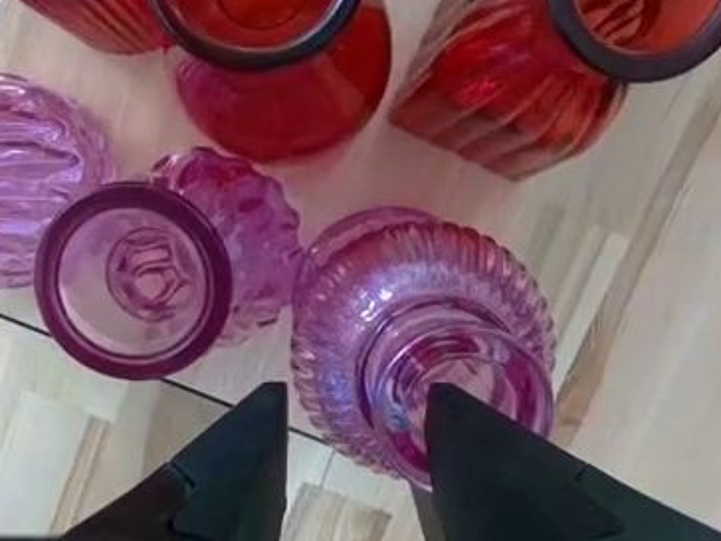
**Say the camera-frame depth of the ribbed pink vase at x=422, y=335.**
Roughly 11.2 centimeters from the viewpoint.

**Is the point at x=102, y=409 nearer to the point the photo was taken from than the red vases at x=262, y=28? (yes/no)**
No.

